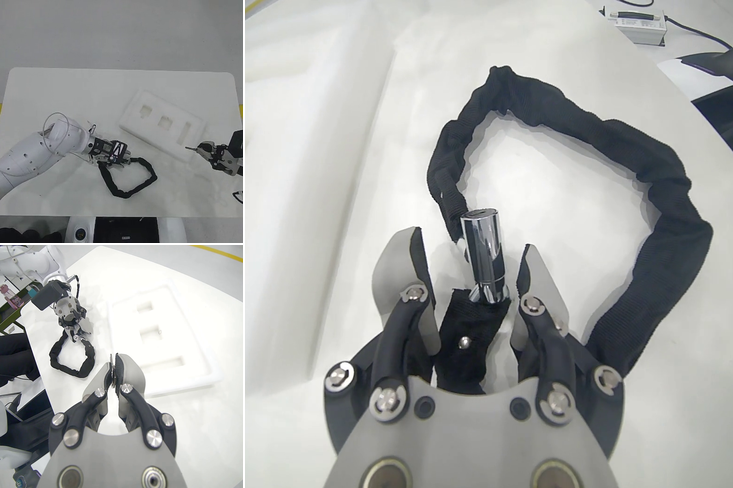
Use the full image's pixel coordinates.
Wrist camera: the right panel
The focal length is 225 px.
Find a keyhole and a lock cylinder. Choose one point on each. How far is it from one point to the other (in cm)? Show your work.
Keyhole: at (481, 213), depth ~ 11.1 cm
Lock cylinder: at (486, 252), depth ~ 10.8 cm
Offset in the image plane ~ 2.0 cm
Depth offset = 11.1 - 10.8 = 0.3 cm
Distance = sqrt(offset in the image plane**2 + depth offset**2) = sqrt(2.0**2 + 0.3**2) = 2.0 cm
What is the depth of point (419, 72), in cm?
19.5
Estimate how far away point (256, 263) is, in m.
0.118
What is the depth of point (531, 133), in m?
0.165
